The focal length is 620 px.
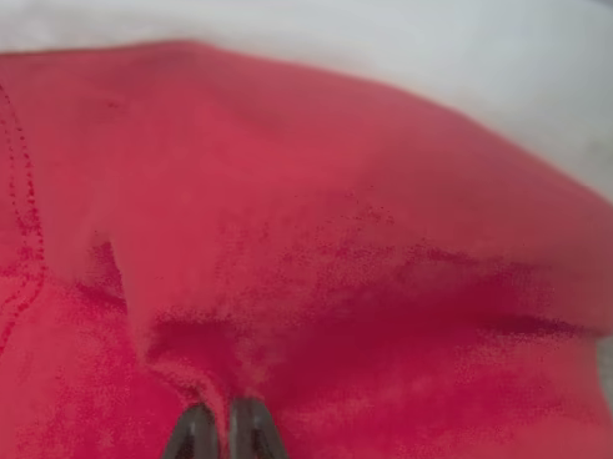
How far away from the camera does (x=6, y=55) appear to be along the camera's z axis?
0.127m

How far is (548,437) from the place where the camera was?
10.8 centimetres

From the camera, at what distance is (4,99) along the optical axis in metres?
0.133

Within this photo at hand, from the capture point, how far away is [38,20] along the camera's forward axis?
123 millimetres

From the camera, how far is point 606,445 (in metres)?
0.112

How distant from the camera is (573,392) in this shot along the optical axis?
116 mm

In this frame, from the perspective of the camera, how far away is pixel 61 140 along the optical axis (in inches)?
5.28
